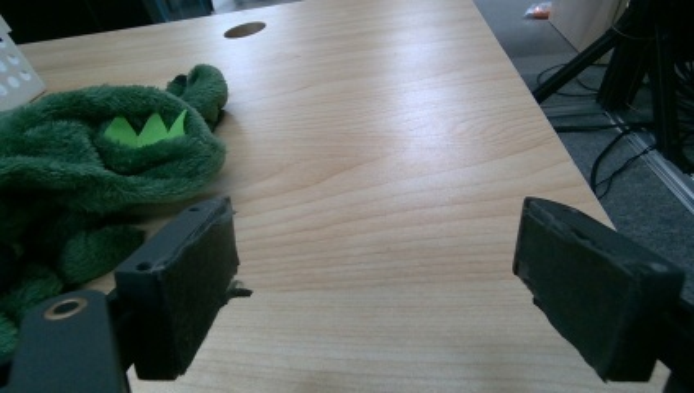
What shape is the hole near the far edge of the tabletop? The hole in the tabletop is round.
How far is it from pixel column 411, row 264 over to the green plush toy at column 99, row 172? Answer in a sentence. distance from pixel column 411, row 264 to the green plush toy at column 99, row 172 is roughly 133 mm
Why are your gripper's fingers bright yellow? They aren't yellow; they're black.
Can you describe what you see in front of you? I see a light wooden tabletop between my two dark gripper fingers, with a fuzzy green plush item lying on the left. Part of a white object with holes shows at the left edge. Beyond the table on the right, there are black legs of a stand and some cables on a grey floor.
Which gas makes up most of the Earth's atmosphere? Nitrogen makes up most of the Earth's atmosphere.
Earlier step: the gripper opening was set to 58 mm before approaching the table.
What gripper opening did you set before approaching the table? 58 mm
